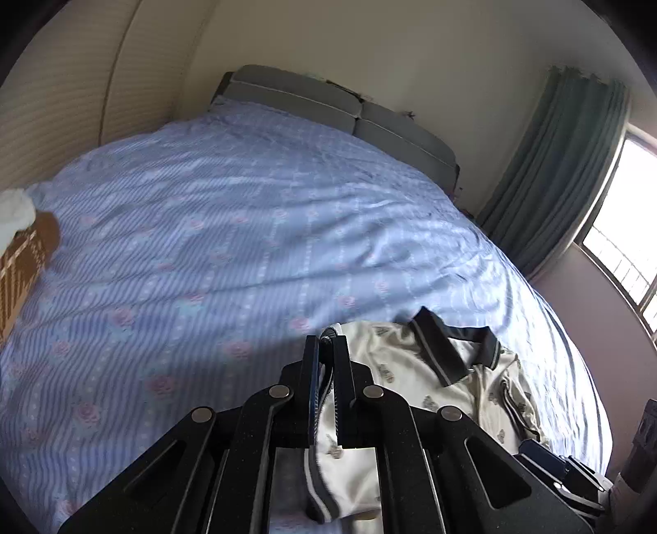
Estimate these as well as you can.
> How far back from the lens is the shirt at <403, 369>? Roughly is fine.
around 0.24 meters
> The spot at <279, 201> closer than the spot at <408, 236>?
yep
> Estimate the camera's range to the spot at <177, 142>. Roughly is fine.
around 0.51 meters
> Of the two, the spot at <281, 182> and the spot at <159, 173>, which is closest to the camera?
the spot at <159, 173>
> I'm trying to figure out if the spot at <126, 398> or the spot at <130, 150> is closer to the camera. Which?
the spot at <126, 398>
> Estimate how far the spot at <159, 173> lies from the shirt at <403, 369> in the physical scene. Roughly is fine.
around 0.47 meters
